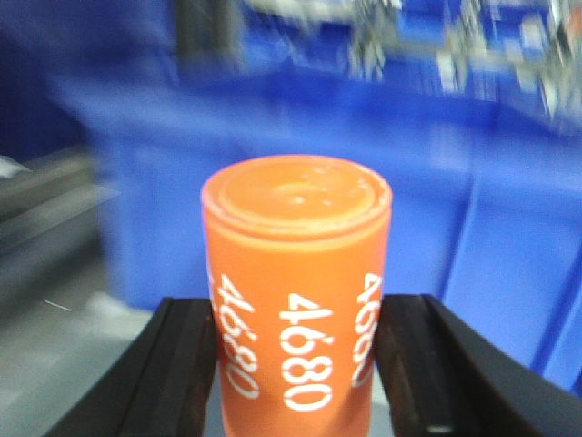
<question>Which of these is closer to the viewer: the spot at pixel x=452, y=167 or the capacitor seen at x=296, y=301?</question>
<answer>The capacitor seen at x=296, y=301</answer>
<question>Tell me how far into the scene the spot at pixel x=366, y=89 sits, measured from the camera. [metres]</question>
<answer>Approx. 0.705 metres</answer>
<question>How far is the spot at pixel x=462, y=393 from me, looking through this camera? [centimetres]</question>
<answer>Approx. 7.9 centimetres</answer>
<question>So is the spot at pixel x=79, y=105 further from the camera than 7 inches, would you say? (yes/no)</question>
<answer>Yes</answer>
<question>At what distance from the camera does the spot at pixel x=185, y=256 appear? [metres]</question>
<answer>Approx. 0.328 metres</answer>
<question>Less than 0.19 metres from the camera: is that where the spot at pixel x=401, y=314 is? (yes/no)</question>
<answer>Yes</answer>
